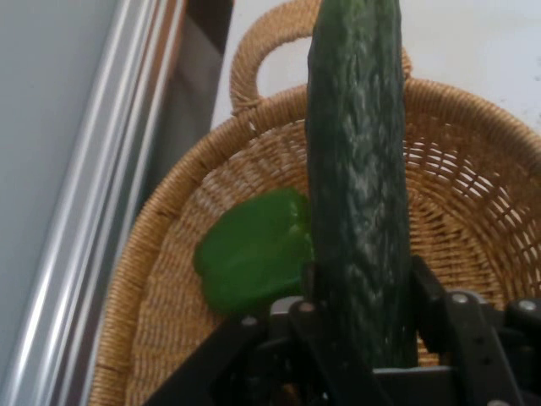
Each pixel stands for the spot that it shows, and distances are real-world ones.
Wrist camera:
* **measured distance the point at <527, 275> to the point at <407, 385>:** 0.19 m
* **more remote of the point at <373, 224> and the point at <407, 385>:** the point at <373, 224>
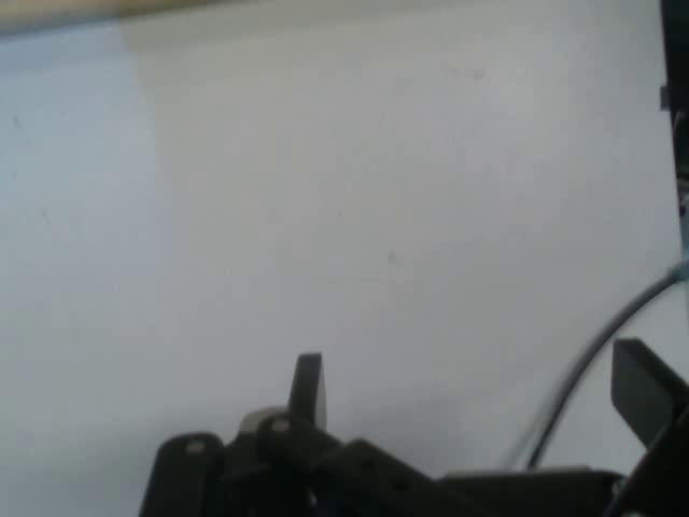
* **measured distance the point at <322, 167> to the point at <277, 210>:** 0.03 m
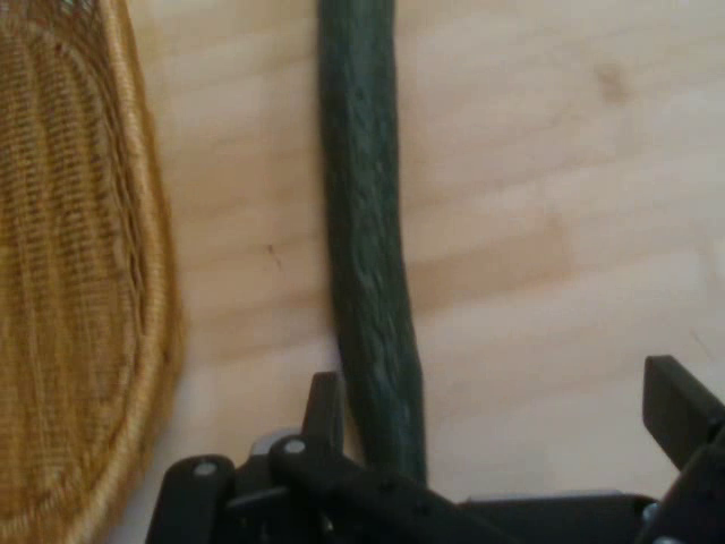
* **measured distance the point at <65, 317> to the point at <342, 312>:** 0.14 m
